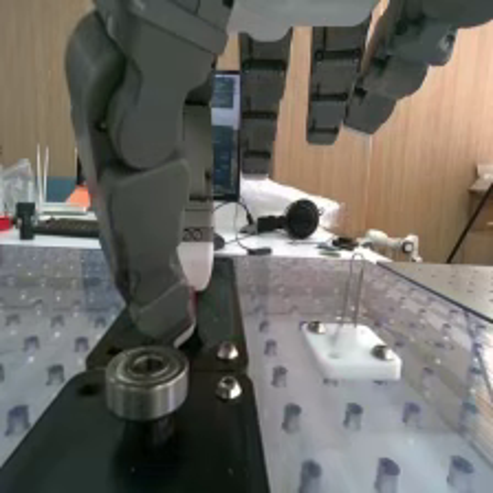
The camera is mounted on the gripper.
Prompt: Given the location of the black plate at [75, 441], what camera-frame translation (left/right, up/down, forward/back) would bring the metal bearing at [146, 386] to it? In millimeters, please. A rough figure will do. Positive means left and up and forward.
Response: [21, -13, 4]

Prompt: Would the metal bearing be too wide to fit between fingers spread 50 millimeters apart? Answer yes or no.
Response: no

